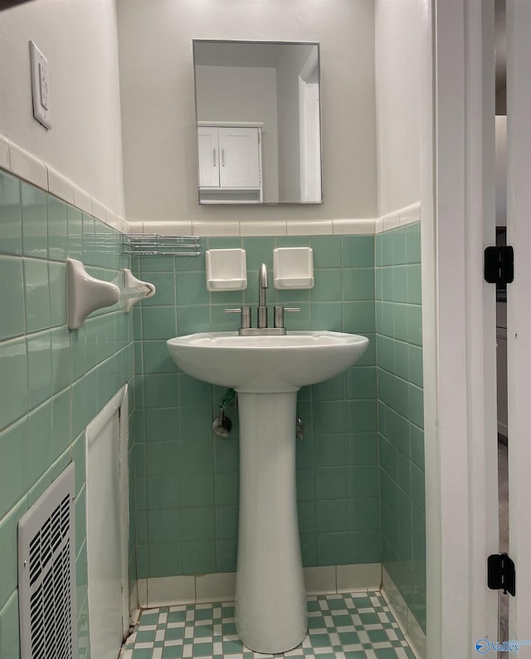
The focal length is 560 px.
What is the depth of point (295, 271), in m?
1.988
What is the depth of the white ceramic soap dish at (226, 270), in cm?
197.2
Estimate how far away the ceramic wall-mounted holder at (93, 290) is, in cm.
114.6
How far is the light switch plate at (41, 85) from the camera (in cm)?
101.7
